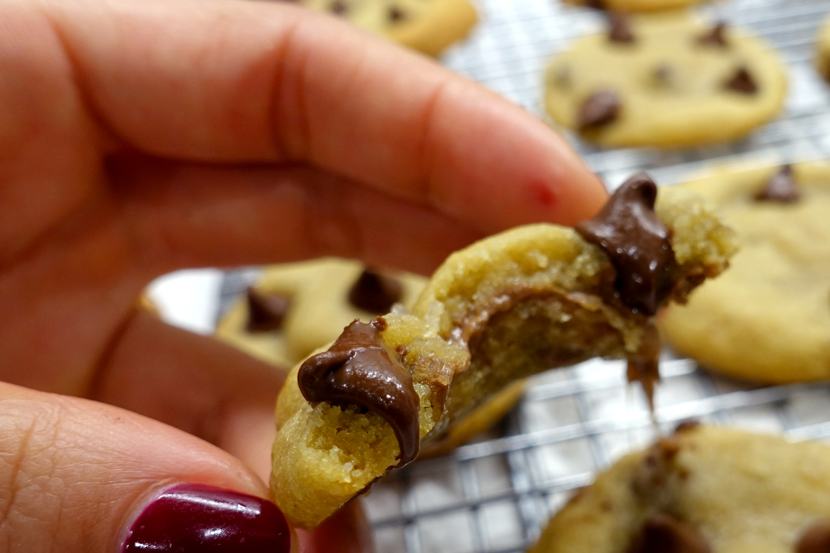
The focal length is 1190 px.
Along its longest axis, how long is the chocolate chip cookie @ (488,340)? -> 0.046 m
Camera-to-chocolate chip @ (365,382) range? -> 0.093 m
